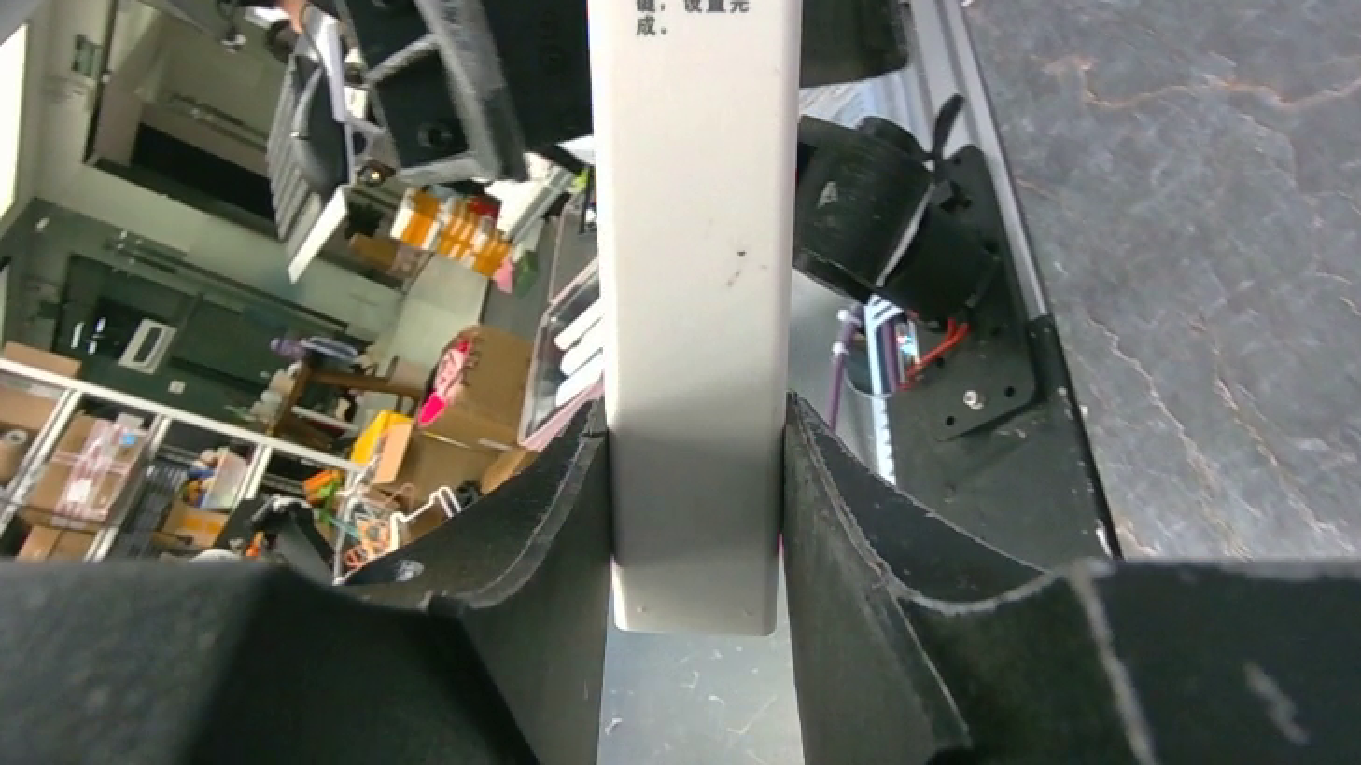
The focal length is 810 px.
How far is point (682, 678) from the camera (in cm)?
58.0
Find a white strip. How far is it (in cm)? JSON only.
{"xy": [695, 83], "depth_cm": 11.3}
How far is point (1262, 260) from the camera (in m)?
0.35
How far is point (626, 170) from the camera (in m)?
0.12
